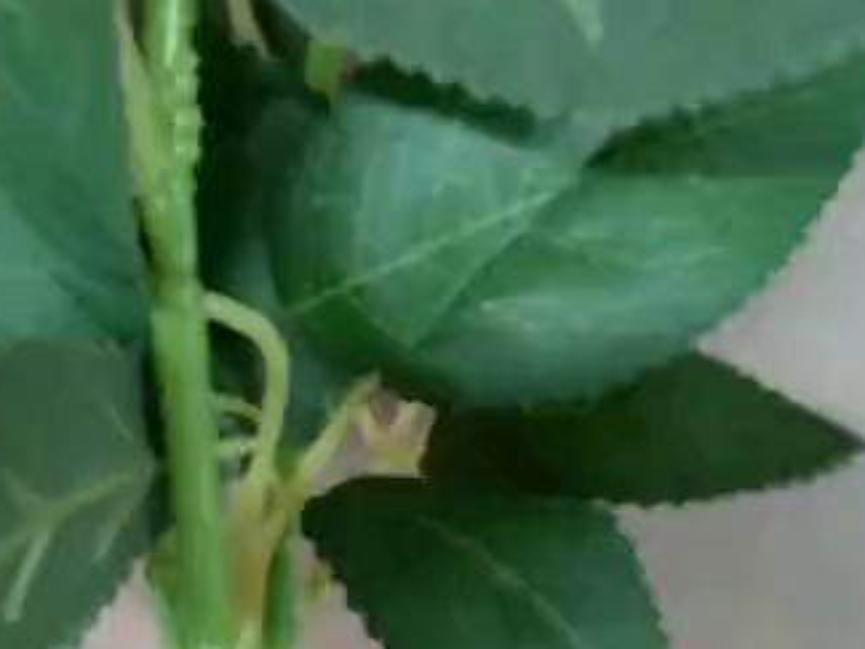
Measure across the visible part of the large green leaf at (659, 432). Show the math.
Physical size ≈ 4.7 cm
Edge pixels: (428, 474), (804, 407)
Size in pixels = √((804 − 428)² + (474 − 407)²) = 382 px
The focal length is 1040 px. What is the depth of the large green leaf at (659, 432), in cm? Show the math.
Distance = focal length × physical size / size in pixels = 1040 × 4.7 / 382 = 12.8 cm
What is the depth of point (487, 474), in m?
0.125
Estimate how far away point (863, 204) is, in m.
0.166
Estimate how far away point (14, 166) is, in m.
0.101
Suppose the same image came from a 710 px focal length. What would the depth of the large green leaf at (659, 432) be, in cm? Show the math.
Distance = focal length × physical size / size in pixels = 710 × 4.7 / 382 = 8.7 cm
